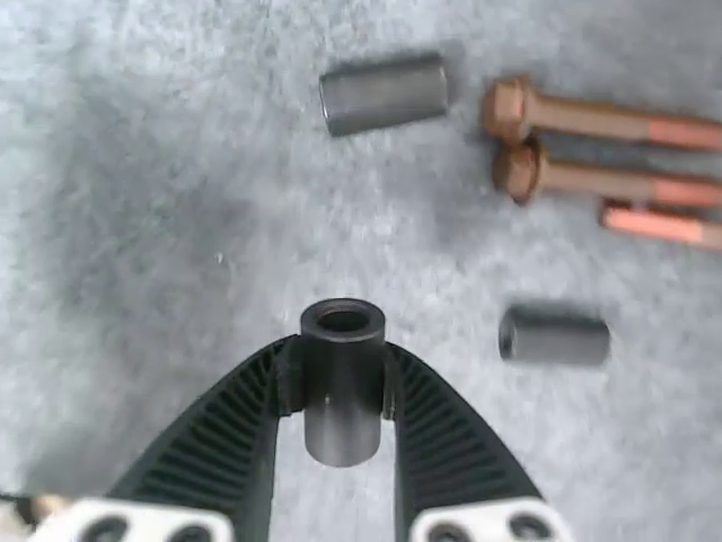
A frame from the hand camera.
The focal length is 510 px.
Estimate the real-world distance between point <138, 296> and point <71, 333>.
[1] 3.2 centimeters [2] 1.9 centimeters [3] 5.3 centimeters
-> [1] 3.2 centimeters
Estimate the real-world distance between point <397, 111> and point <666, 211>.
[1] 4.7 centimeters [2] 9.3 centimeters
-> [2] 9.3 centimeters
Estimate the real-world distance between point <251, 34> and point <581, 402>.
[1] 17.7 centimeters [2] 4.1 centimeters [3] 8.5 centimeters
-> [1] 17.7 centimeters
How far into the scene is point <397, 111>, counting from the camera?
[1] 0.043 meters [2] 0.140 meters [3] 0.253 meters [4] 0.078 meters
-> [2] 0.140 meters
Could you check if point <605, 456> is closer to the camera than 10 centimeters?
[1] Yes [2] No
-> [2] No
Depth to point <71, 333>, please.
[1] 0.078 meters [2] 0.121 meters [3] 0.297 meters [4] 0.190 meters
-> [4] 0.190 meters
